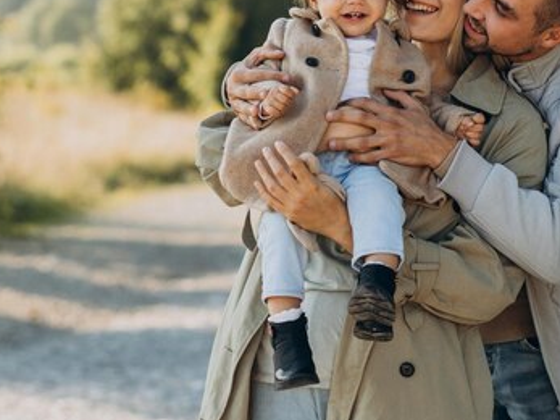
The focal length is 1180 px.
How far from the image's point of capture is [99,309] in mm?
10065

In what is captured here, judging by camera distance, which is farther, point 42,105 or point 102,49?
point 102,49

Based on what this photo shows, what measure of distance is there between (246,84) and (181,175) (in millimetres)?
20078

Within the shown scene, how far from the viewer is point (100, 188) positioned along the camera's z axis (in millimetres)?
18482

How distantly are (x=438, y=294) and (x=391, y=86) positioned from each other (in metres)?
0.54

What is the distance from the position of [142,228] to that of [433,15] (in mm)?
12472

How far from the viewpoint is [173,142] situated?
24104mm

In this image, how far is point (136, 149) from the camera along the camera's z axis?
22.2m

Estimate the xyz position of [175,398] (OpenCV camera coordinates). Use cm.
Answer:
(-64, 115, 721)

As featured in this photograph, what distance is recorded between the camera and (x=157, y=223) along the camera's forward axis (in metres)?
15.9

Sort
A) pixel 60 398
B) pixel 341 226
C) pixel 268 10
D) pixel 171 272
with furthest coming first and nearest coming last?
pixel 268 10
pixel 171 272
pixel 60 398
pixel 341 226

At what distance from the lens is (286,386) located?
2572 millimetres

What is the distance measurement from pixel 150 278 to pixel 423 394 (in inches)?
363

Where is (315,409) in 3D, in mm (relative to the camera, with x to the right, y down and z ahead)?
(81, 453, 2685)

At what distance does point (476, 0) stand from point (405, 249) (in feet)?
2.11

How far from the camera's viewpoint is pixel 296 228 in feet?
8.97

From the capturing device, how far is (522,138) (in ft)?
9.14

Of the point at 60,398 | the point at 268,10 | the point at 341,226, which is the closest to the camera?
the point at 341,226

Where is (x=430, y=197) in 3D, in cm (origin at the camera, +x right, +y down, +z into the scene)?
(35, -3, 273)

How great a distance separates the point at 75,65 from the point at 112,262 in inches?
1430

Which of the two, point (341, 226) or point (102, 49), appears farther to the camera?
point (102, 49)

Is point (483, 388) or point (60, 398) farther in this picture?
point (60, 398)

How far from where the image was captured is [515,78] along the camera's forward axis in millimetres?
2949
